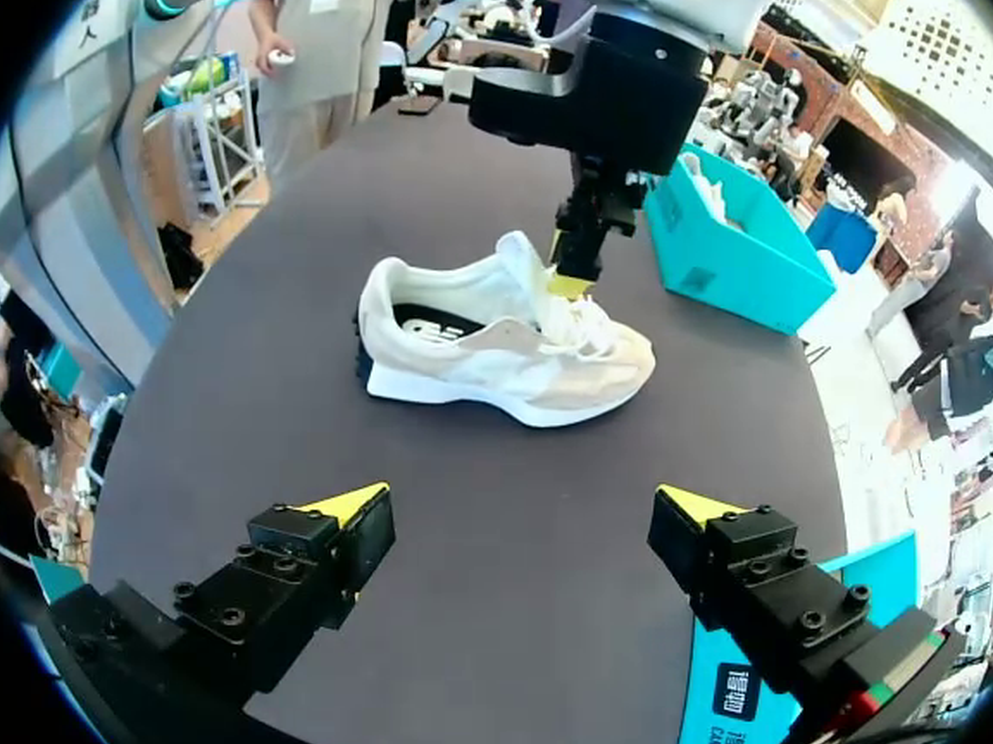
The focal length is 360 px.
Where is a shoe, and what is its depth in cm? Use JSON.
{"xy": [468, 345], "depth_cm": 26.3}
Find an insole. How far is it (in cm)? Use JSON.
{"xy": [433, 324], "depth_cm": 32.7}
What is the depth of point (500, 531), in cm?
28.2
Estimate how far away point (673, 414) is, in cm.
38.8
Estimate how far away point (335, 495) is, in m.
0.263
